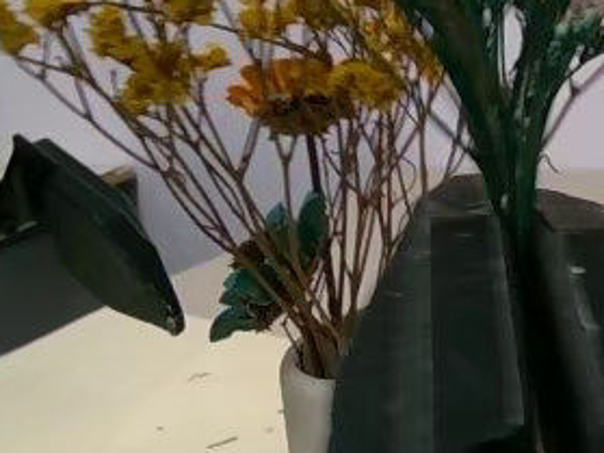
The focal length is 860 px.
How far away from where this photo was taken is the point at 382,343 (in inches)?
2.70

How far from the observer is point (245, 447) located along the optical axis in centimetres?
50.8

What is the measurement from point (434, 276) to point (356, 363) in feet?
0.035

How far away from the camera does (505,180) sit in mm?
85

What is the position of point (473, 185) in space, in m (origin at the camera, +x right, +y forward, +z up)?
(0.018, 0.089, 0.004)

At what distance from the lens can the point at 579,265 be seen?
73 mm

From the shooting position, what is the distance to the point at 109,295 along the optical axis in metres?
0.214

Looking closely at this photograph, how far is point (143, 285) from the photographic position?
20.0cm

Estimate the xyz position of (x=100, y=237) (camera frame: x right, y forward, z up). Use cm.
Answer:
(-4.5, 20.5, -0.2)

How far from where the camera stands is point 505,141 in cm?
8.4

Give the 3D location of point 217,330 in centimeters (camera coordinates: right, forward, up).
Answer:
(-2.4, 26.0, -2.9)

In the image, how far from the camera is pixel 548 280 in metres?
0.074

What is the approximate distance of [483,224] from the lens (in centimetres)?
8.0
